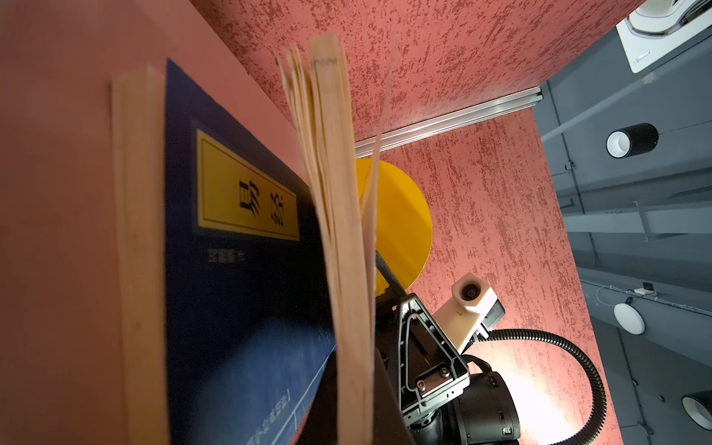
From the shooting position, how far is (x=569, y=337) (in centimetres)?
63.9

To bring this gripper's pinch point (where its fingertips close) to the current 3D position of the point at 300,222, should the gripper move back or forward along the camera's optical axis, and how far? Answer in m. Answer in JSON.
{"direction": "forward", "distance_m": 0.074}

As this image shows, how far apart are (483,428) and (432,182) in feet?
1.778

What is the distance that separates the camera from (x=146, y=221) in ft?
0.217

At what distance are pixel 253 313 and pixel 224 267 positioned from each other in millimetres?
24

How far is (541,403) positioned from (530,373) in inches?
2.92

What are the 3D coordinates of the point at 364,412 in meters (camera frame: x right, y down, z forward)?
(0.003, 0.045, 0.062)

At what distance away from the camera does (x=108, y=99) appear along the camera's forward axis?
0.233 feet

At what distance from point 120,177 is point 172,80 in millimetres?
32

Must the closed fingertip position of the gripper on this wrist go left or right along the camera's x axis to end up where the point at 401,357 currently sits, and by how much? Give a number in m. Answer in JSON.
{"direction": "right", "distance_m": 0.035}

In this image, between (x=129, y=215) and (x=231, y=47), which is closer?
(x=129, y=215)

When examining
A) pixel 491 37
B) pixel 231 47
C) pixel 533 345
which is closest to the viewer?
pixel 231 47

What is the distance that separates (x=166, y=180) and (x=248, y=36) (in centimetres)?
26.4

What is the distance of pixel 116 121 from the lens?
7.1cm

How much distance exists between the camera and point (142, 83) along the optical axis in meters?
0.071

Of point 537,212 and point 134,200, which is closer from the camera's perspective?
point 134,200

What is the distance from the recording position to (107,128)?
0.069 m

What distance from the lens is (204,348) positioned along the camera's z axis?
0.239 feet

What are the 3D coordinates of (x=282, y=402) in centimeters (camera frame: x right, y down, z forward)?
(-3.1, 7.3, 10.8)

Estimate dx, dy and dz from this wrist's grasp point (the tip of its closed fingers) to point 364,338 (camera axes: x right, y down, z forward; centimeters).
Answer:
(0.3, -2.2, -3.0)

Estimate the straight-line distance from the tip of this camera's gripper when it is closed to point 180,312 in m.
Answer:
0.061

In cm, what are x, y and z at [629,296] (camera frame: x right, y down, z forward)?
(239.1, 61.1, 215.3)

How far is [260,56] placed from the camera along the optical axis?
294mm

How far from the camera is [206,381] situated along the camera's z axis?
72 mm

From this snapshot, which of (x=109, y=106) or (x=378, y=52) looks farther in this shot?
(x=378, y=52)

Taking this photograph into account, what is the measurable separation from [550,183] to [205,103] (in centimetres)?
80.0

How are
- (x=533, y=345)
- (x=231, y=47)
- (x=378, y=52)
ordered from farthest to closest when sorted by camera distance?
(x=533, y=345)
(x=378, y=52)
(x=231, y=47)
